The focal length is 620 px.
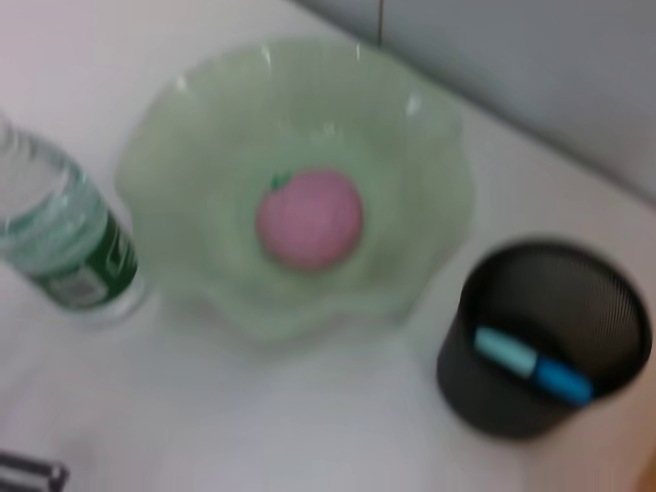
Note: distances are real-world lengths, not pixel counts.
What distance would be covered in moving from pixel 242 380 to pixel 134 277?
0.090 m

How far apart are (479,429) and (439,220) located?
121 millimetres

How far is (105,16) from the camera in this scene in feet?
1.717

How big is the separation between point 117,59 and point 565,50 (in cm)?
33.6

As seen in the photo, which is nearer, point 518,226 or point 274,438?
point 274,438

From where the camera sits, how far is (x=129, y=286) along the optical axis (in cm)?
37.2

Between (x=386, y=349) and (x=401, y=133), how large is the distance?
0.146 meters

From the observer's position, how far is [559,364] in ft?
1.138

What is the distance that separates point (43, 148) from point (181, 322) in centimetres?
14.3

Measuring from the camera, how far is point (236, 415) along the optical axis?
0.362 meters

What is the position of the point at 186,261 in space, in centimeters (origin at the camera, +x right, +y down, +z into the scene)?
(-8.8, 0.8, 36.7)

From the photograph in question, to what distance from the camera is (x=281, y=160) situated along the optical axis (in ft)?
1.454

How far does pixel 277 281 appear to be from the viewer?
1.305ft

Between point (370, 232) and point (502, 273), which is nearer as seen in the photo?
point (502, 273)

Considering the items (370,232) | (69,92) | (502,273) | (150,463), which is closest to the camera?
(502,273)

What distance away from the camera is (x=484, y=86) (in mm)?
460

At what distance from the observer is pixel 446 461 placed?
0.346 meters

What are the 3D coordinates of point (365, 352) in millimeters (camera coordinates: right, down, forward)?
(18, 64, 377)

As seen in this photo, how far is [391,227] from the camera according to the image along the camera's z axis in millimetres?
410

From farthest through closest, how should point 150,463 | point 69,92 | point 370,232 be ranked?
point 69,92 → point 370,232 → point 150,463

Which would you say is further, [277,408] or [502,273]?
[277,408]

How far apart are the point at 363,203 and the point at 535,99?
140 mm

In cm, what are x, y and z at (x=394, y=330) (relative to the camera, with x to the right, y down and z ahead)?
(3.7, 5.1, 38.3)
